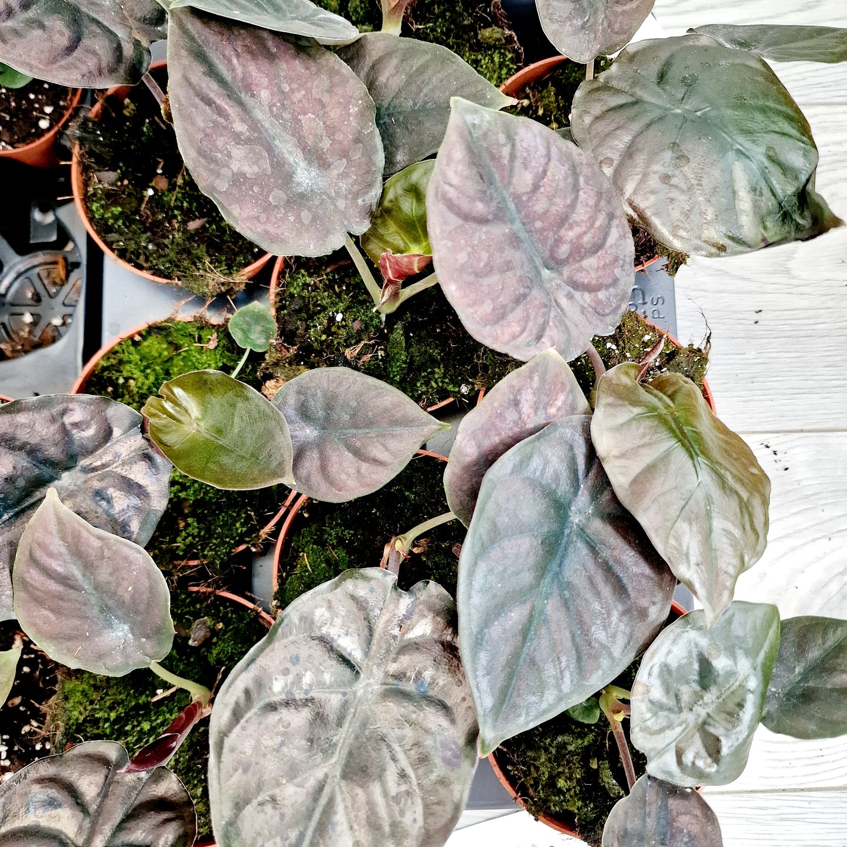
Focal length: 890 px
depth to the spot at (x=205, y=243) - 429 mm
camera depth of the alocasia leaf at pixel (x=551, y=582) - 325 mm
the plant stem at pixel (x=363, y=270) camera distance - 404 mm
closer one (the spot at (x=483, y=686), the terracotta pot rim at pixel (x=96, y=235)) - the spot at (x=483, y=686)
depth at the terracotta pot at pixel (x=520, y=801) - 411 mm
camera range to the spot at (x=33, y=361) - 443 mm
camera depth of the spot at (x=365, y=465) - 365 mm
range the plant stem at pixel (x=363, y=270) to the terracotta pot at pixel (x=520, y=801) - 254 mm
